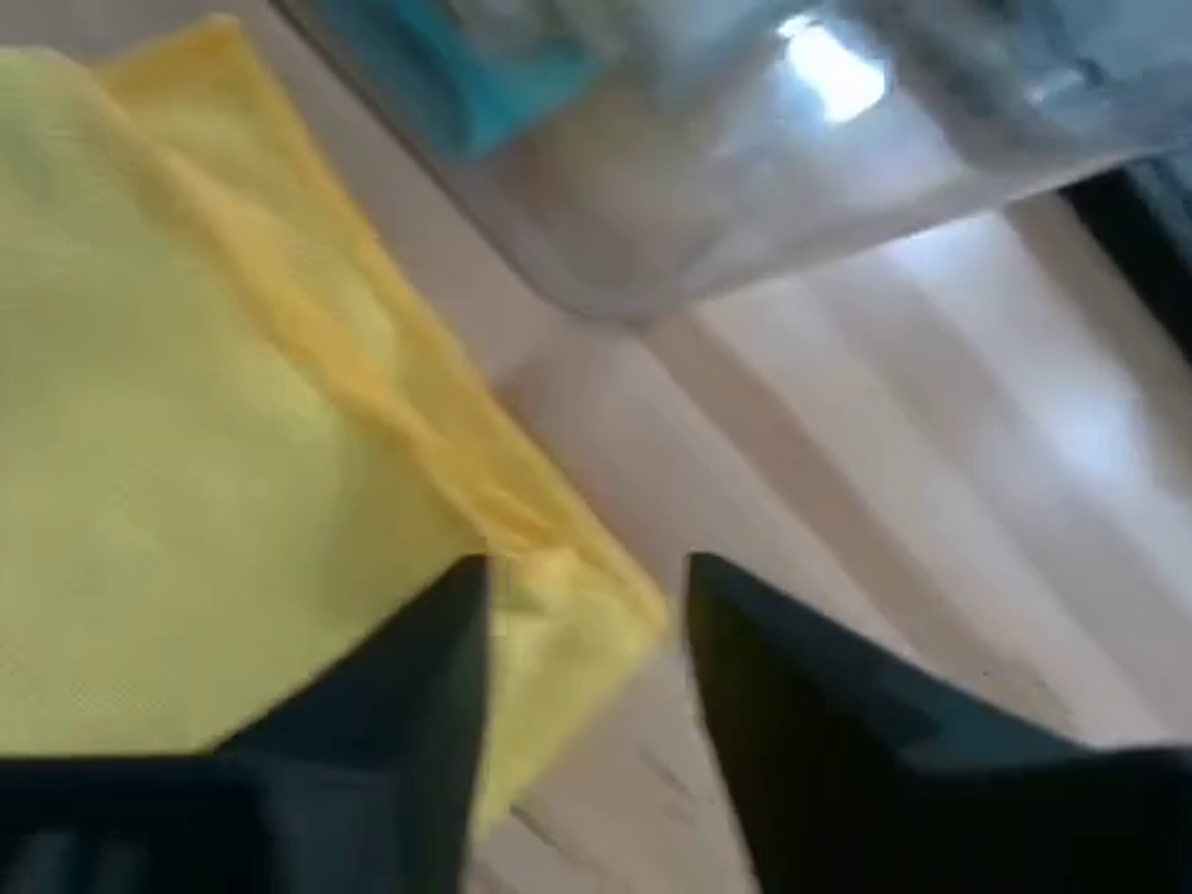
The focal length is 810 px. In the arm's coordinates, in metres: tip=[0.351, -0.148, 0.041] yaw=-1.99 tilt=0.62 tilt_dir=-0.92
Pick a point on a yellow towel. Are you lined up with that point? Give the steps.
Yellow towel: at (117, 445)
Going straight down, the gripper lands at: (495, 588)
Error right in the picture ≈ -0.067 m
Error up in the picture ≈ 0.024 m
Picture right, in the arm's axes = (cos(yaw), sin(yaw)) = (cos(-1.99), sin(-1.99)) = (-0.407, -0.913)
Picture up, in the arm's axes = (-sin(yaw), cos(yaw)) = (0.913, -0.407)
Move = error right * picture right + error up * picture up = -0.067 * (-0.407, -0.913) + 0.024 * (0.913, -0.407) = (0.049, 0.051) m
Target = tip + move = (0.351, -0.148) + (0.049, 0.051) = (0.400, -0.097) m
Length of the move = sqrt(0.049^2 + 0.051^2) = 0.071 m
Lined up (within 0.02 m)? 0.071 >= 0.02, so no
